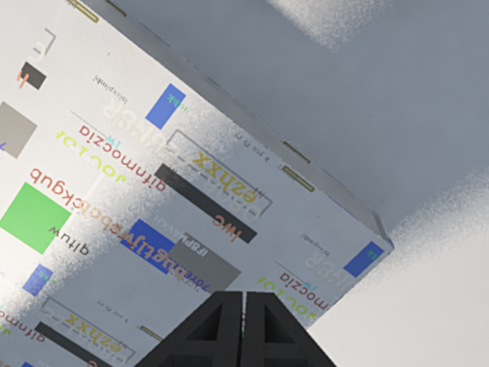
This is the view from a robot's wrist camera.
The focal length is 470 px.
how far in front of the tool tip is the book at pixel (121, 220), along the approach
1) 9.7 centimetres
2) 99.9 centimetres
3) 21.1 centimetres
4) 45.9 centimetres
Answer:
1
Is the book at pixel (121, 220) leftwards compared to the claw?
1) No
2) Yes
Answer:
2
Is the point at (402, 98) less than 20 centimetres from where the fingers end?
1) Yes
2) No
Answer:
1
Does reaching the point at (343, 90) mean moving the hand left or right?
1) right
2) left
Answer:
1
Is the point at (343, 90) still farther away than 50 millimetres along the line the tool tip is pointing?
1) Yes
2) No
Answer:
1
